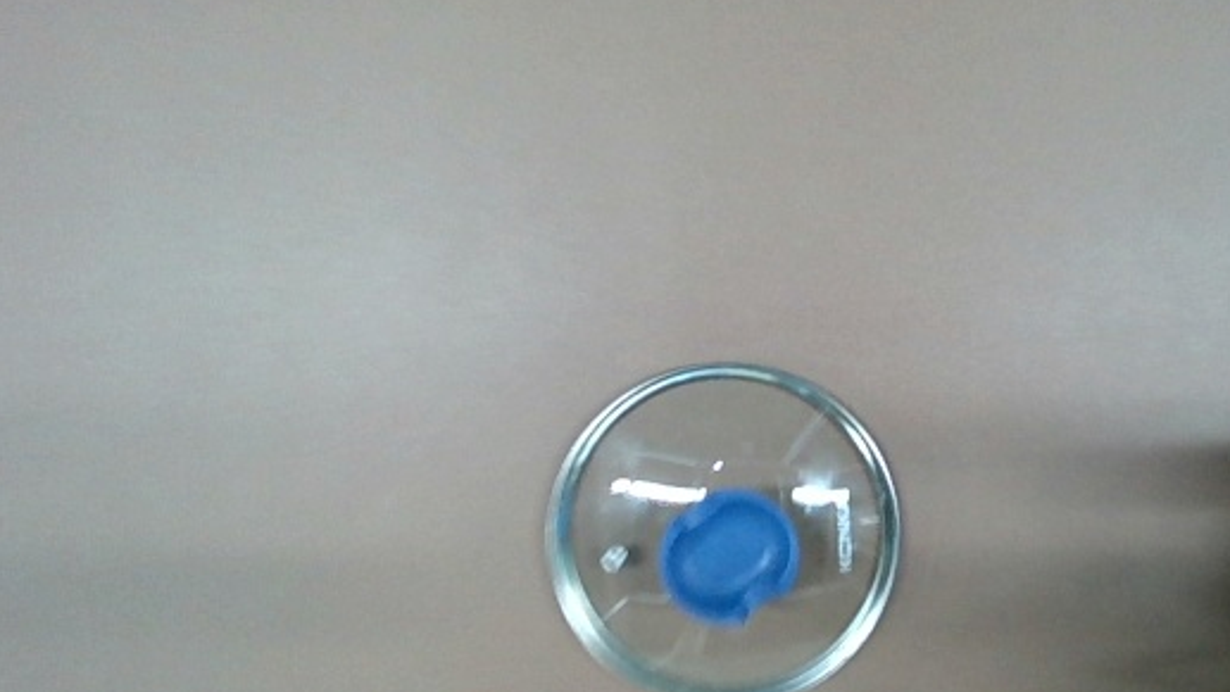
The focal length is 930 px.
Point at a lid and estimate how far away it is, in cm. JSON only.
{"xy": [724, 519], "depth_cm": 40.0}
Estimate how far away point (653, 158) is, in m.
0.447
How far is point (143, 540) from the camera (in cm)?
45.3
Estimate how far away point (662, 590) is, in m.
0.460
